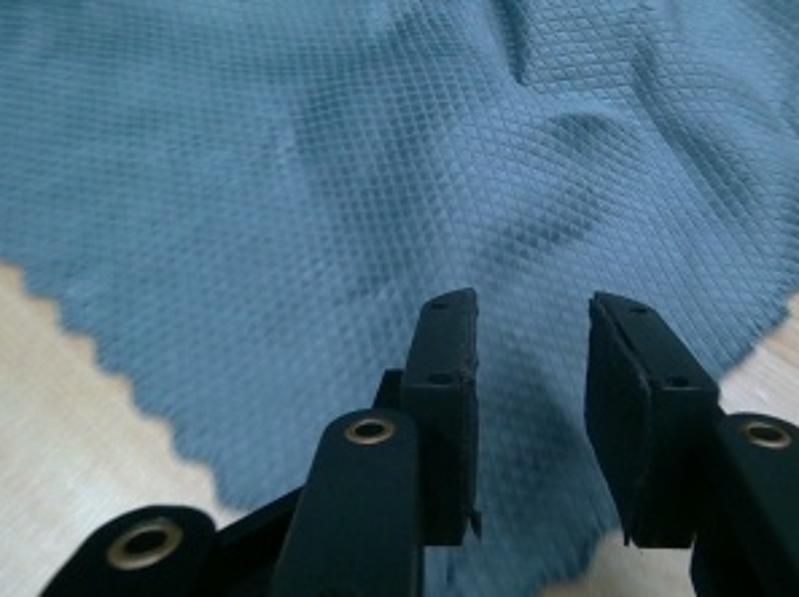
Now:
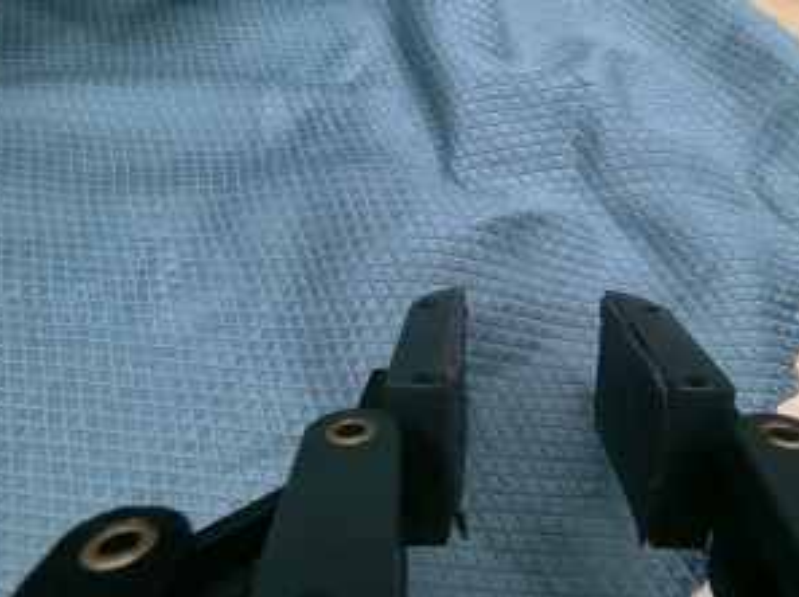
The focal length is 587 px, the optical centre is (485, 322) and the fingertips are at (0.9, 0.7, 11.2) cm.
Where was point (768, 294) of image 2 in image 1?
[790, 204]
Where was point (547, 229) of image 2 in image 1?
[606, 134]
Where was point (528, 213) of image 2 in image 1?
[593, 116]
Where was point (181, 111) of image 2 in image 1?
[297, 11]
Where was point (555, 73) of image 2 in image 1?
[620, 0]
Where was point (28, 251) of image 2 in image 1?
[171, 121]
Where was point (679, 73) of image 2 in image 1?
[728, 12]
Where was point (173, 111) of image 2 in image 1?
[290, 11]
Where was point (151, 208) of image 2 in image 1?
[272, 94]
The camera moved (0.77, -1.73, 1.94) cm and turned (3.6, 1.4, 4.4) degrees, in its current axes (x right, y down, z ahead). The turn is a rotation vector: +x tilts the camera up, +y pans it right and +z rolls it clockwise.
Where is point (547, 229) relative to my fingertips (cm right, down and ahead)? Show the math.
Match in image 1: (606, 134)
Lens distortion: small
With the camera's turn undone = (606, 134) rotated by (-3.6, -1.4, -4.4) degrees = (576, 167)
Parallax in y = 167 - 229 = -62 px
Pixels from centre = 167 - 322 = -155 px
Depth = (focal length * move down - pixels from centre * move ahead) / parallax = (587 * (-1.73) - (-155) * 1.94) / (-62) = (-1015.51 - (-300.7)) / (-62) = -714.81 / (-62) = 11.5 cm
Right of the camera = (x - centre x) * depth / focal length = (547 - 485) * 11.5 / 587 = 1.2 cm
Down from the camera = (y - centre y) * depth / focal length = (229 - 322) * 11.5 / 587 = -1.8 cm
From the fingertips = (right, down, depth) - fingertips = (1.2, -1.8, 11.5) - (0.9, 0.7, 11.2) = (0.3, -2.5, 0.3) cm
Between the fingers? no
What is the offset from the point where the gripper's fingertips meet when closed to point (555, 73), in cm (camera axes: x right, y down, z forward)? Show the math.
Match in image 1: (620, 0)
Lens distortion: small
With the camera's turn undone = (620, 0) rotated by (-3.6, -1.4, -4.4) degrees = (578, 39)
Parallax in y = 39 - 73 = -34 px
Pixels from centre = 39 - 322 = -283 px
Depth = (focal length * move down - pixels from centre * move ahead) / parallax = (587 * (-1.73) - (-283) * 1.94) / (-34) = (-1015.51 - (-549.02)) / (-34) = -466.49 / (-34) = 13.7 cm
Right of the camera = (x - centre x) * depth / focal length = (555 - 485) * 13.7 / 587 = 1.6 cm
Down from the camera = (y - centre y) * depth / focal length = (73 - 322) * 13.7 / 587 = -5.8 cm
From the fingertips = (right, down, depth) - fingertips = (1.6, -5.8, 13.7) - (0.9, 0.7, 11.2) = (0.7, -6.5, 2.5) cm
Between the fingers? no
